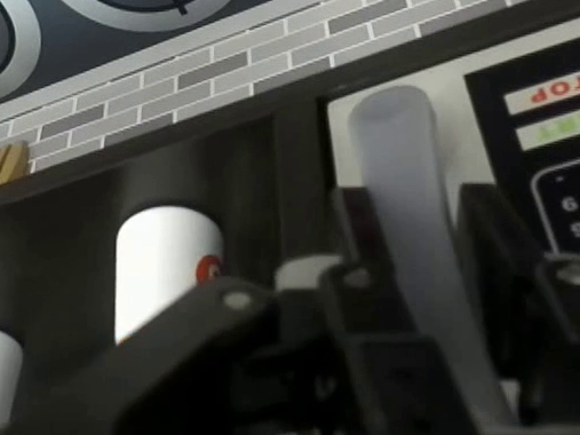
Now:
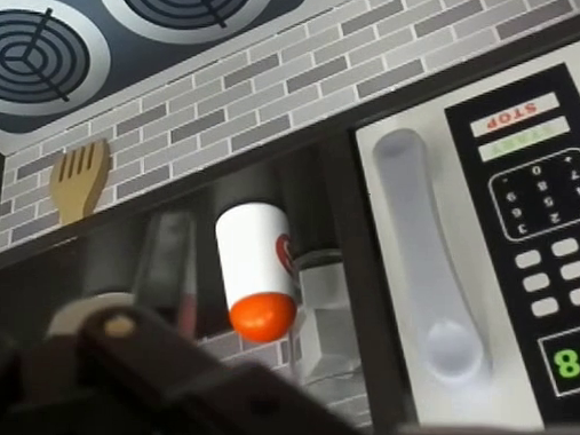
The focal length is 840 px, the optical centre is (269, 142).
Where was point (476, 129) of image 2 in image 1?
[513, 104]
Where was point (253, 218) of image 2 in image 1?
[171, 227]
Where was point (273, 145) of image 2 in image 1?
[209, 118]
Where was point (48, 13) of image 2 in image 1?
out of view
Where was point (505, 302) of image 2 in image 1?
hidden
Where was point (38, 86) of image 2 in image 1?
out of view
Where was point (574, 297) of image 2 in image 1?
out of view
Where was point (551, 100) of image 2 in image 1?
out of view
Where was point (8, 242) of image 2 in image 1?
out of view
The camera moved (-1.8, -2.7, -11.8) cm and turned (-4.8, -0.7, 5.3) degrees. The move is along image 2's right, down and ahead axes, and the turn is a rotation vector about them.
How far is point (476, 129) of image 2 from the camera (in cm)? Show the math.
Same point in image 1: (513, 104)
Lens distortion: small
Corrected for the turn = (513, 104) rotated by (4.8, 0.7, -5.3) degrees = (518, 10)
Disparity in y = 10 - 129 = -119 px
Pixels from centre = 10 - 142 = -132 px
Depth = (focal length * move down - pixels from centre * move ahead) / disparity = (840 * (-2.7) - (-132) * (-11.8)) / (-119) = (-2268 - 1557.6) / (-119) = -3825.6 / (-119) = 32.1 cm
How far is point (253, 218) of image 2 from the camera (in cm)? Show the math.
Same point in image 1: (171, 227)
Lens distortion: small
Corrected for the turn = (171, 227) rotated by (4.8, 0.7, -5.3) degrees = (187, 165)
Disparity in x = 187 - 253 = -66 px
Pixels from centre = 187 - 269 = -82 px
Depth = (focal length * move right - pixels from centre * move ahead) / disparity = (840 * (-1.8) - (-82) * (-11.8)) / (-66) = (-1512 - 967.6) / (-66) = -2479.6 / (-66) = 37.6 cm
